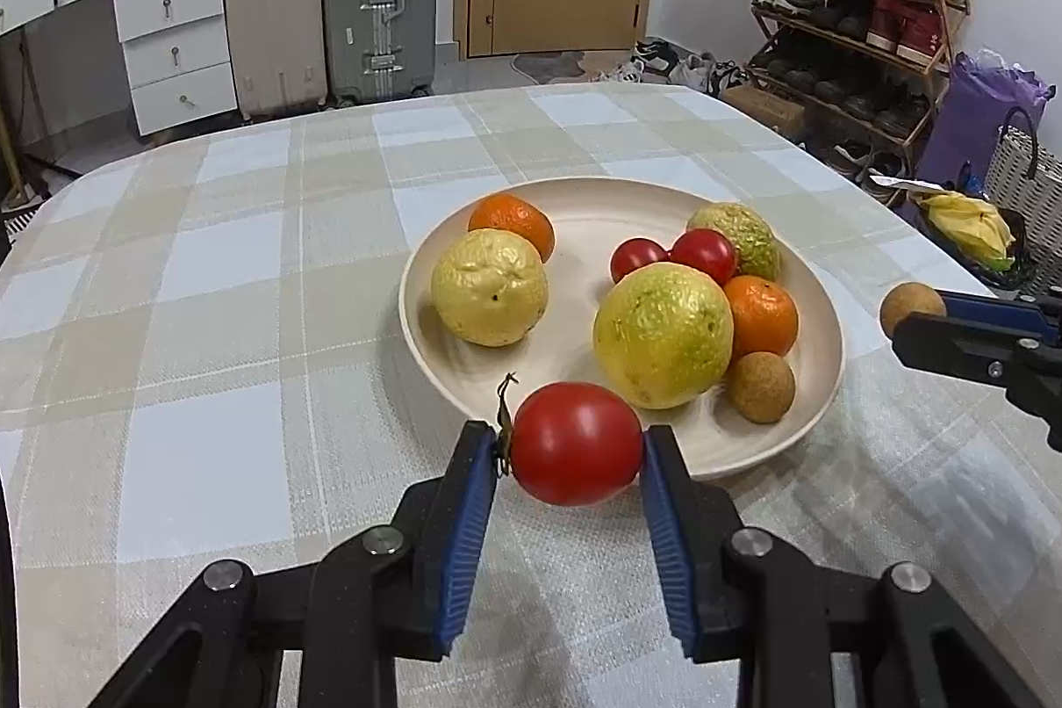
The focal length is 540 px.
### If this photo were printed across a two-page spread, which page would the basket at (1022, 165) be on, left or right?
right

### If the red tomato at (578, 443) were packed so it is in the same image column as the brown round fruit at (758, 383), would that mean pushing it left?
no

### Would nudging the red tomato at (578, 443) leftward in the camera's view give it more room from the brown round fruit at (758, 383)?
yes

